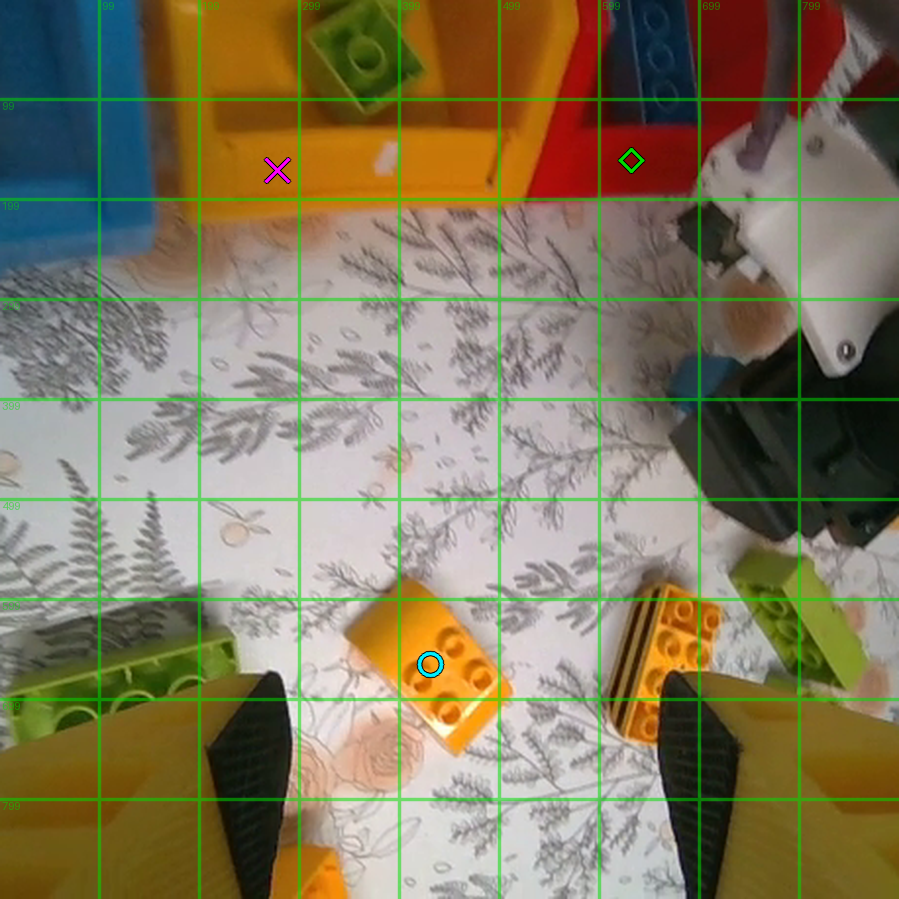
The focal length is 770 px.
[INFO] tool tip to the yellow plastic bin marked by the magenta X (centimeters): 18.8
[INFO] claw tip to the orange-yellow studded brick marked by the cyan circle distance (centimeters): 18.0
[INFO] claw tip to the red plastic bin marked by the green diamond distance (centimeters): 24.6
